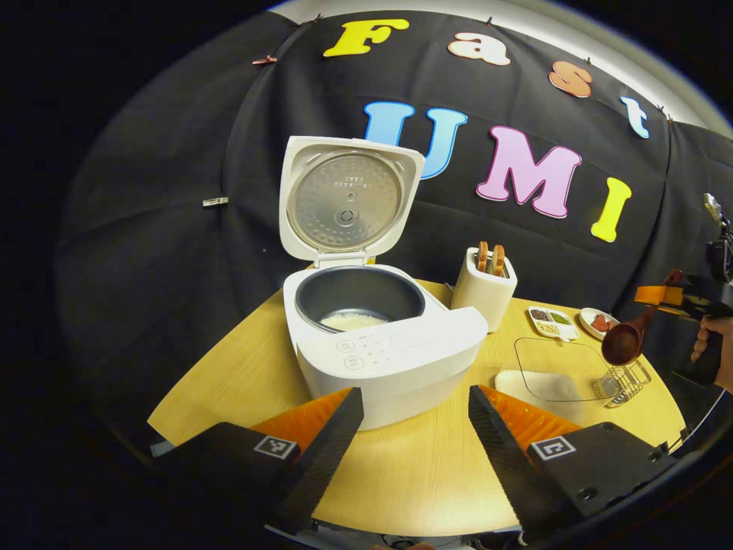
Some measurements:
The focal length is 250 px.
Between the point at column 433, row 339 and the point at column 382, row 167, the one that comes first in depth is the point at column 433, row 339.
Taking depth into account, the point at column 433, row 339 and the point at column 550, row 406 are 324 mm apart.
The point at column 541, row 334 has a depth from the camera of 513 mm.
